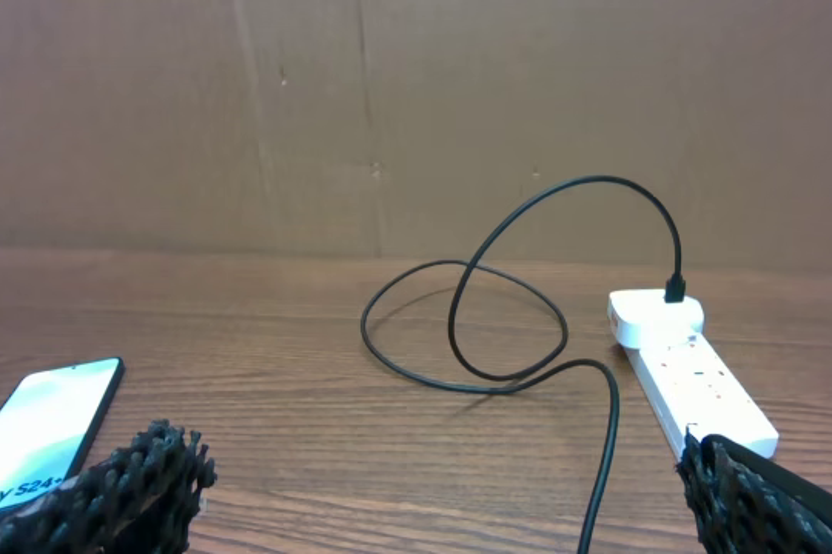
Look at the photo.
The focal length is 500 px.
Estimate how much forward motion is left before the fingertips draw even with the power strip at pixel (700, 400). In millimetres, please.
209
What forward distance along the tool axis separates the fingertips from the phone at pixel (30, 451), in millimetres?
185
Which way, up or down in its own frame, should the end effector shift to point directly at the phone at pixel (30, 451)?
down
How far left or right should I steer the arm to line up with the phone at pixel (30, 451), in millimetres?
291 to the left
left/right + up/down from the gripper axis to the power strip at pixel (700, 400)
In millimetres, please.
173 to the right, 154 down
